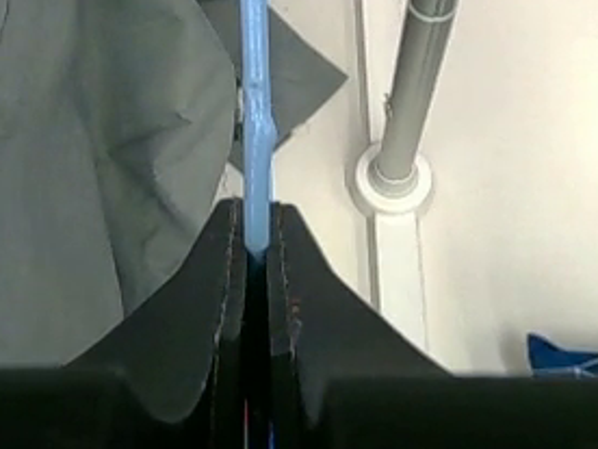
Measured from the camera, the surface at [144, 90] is 0.484 metres away.
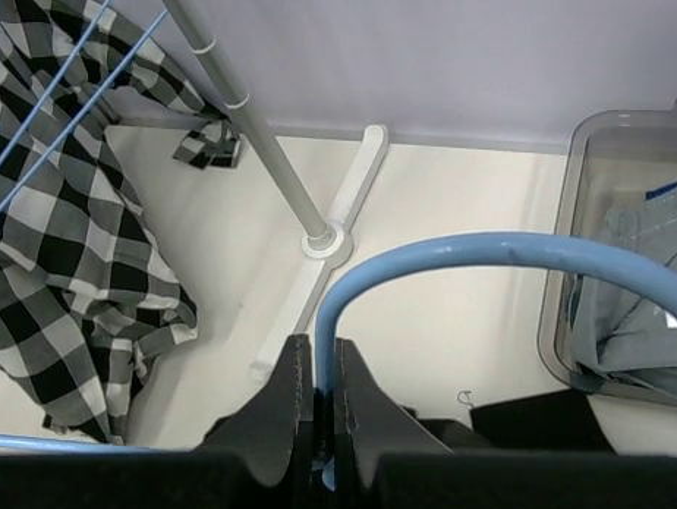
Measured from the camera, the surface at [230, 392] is 0.645 metres away.
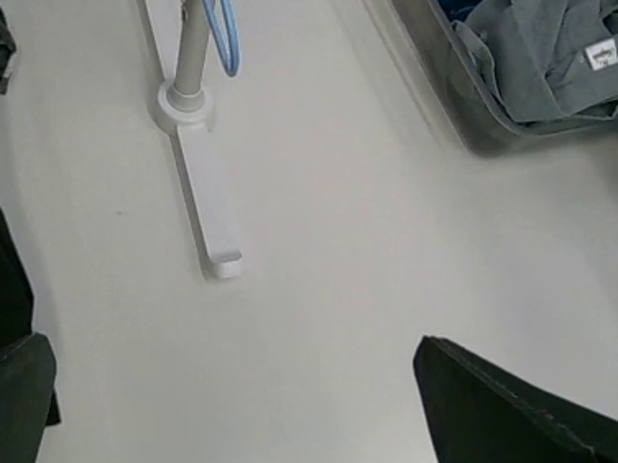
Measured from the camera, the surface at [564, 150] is 0.761 metres away.
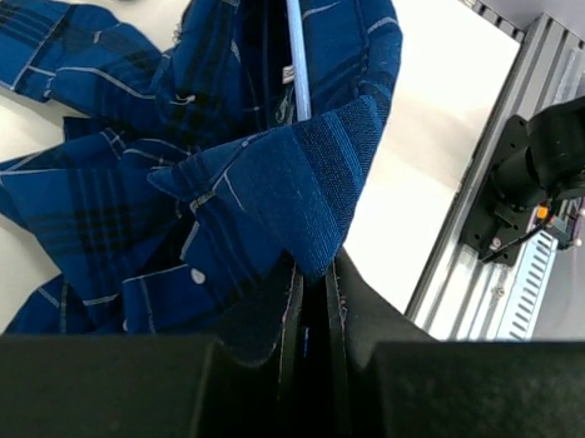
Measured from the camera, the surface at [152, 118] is 0.445 metres away.
